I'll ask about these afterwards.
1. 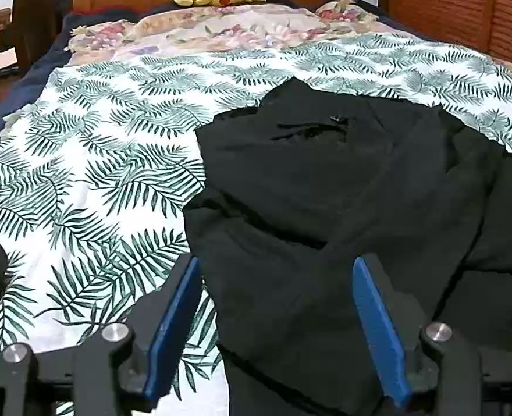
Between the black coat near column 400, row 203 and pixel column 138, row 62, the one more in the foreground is the black coat near column 400, row 203.
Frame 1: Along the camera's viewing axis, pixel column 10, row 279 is 293 millimeters out.
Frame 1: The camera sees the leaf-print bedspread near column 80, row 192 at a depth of 410 millimeters.
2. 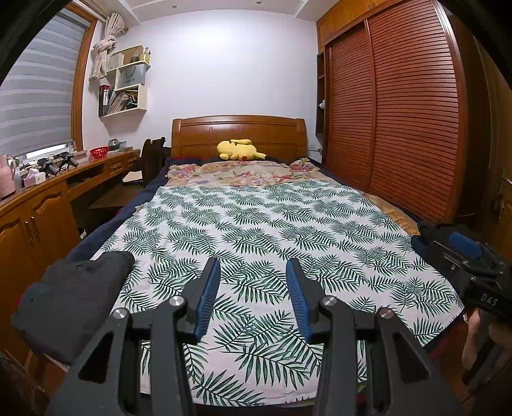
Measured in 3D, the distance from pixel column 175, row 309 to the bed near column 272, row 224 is 705 millimeters.
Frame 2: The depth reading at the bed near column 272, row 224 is 768 millimeters.
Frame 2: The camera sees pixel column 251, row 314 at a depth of 366 millimeters.
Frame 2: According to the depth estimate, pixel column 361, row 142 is 1240 millimeters from the camera.
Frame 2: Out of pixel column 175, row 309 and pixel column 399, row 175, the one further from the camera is pixel column 399, row 175.
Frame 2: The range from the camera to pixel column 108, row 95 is 1398 millimeters.
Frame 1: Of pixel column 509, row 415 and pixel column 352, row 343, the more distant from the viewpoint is pixel column 352, row 343.
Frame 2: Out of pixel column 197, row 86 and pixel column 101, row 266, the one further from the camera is pixel column 197, row 86.
